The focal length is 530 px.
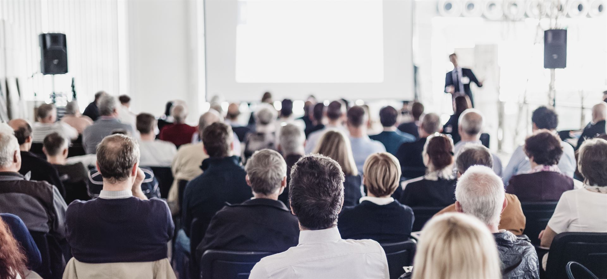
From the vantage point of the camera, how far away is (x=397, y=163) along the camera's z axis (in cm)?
268

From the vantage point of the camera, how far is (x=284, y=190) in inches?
131

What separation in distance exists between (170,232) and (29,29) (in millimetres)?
7118

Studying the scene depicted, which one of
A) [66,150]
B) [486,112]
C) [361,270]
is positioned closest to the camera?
[361,270]

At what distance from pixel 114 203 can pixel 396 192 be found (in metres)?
2.14

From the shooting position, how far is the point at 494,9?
35.8 feet

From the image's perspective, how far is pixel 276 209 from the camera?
2.31m

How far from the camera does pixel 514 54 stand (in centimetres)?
1068

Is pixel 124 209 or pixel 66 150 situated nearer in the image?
pixel 124 209

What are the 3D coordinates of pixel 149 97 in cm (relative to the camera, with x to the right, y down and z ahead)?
(-297, -81, 1023)

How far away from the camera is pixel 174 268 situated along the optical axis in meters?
3.29

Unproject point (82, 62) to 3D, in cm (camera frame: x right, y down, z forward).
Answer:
(-377, -132, 905)

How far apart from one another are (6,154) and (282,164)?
143 centimetres

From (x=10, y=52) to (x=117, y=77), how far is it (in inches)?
93.6

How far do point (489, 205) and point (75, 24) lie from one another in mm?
8650

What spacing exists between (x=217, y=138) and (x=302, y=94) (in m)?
6.27

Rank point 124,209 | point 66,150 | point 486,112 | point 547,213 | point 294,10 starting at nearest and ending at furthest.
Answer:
point 124,209 < point 547,213 < point 66,150 < point 294,10 < point 486,112

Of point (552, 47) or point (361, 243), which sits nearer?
point (361, 243)

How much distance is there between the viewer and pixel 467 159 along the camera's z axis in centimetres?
295

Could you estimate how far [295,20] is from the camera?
9.00 meters

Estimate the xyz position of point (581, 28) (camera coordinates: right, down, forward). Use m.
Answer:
(5.77, -2.31, 11.02)

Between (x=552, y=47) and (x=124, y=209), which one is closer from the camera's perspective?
(x=124, y=209)

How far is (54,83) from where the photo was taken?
28.1ft
